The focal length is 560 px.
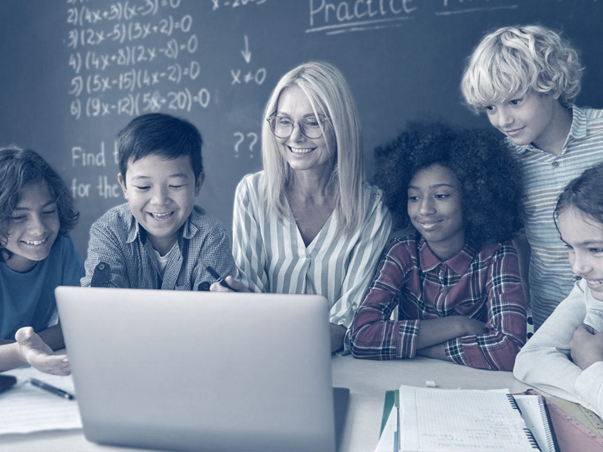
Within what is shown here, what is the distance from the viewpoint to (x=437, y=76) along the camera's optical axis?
2.16 m

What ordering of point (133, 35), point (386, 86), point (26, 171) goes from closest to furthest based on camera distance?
1. point (26, 171)
2. point (386, 86)
3. point (133, 35)

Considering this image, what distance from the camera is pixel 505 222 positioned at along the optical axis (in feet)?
4.95

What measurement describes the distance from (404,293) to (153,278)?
699 mm

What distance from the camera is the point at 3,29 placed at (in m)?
2.87

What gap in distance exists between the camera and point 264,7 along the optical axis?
7.88ft

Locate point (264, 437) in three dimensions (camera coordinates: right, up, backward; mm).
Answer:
(-52, -301, -799)

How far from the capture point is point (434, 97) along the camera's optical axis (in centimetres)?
218

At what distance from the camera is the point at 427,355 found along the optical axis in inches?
52.2

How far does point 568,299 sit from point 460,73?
1.16m

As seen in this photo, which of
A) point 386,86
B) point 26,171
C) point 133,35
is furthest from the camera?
point 133,35

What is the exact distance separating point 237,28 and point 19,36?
1.22 m

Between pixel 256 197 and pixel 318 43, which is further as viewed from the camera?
pixel 318 43

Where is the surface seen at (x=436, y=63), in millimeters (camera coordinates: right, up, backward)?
(520, 625, -2161)

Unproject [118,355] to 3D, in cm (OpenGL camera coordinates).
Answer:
(-26, -19, -80)

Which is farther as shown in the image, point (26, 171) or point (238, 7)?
point (238, 7)

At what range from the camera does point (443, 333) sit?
1336 mm

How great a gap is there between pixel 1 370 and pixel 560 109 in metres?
1.52

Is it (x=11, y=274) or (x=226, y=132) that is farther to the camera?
(x=226, y=132)

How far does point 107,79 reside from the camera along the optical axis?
270 centimetres

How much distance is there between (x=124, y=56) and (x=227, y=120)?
25.1 inches

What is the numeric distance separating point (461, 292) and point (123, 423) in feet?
3.12

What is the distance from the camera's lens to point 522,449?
80 centimetres
